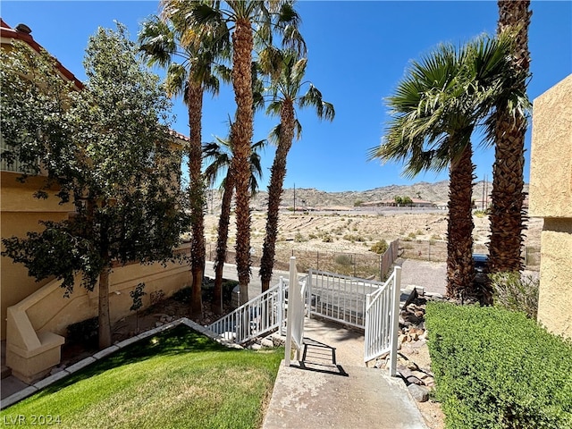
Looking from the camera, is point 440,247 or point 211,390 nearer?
point 211,390

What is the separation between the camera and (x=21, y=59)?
577 centimetres

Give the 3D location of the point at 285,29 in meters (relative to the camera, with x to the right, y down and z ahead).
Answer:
(-0.01, -6.08, 8.64)

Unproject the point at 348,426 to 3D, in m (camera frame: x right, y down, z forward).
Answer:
(0.72, 2.46, 3.04)

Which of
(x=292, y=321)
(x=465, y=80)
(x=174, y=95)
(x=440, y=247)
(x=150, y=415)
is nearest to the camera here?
(x=150, y=415)

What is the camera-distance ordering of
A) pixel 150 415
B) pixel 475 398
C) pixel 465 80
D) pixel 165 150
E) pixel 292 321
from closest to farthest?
pixel 475 398 < pixel 150 415 < pixel 292 321 < pixel 465 80 < pixel 165 150

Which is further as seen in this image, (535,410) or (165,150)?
(165,150)

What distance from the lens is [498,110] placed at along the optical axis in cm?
570

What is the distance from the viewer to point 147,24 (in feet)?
30.9

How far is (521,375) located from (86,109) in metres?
8.39

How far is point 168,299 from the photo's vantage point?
10852 millimetres

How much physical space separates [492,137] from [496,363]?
607 cm

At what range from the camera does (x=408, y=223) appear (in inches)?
1583

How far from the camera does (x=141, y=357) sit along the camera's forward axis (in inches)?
231

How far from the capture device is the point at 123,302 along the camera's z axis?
9133 millimetres

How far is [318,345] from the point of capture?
20.9ft

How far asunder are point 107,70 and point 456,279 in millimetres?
9888

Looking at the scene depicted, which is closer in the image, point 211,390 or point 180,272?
point 211,390

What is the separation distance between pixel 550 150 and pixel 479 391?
285 cm

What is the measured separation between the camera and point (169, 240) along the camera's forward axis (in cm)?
716

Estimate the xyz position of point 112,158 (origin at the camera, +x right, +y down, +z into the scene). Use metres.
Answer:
(-3.86, -1.24, 5.82)

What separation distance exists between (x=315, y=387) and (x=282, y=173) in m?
7.89

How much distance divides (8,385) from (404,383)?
8229mm
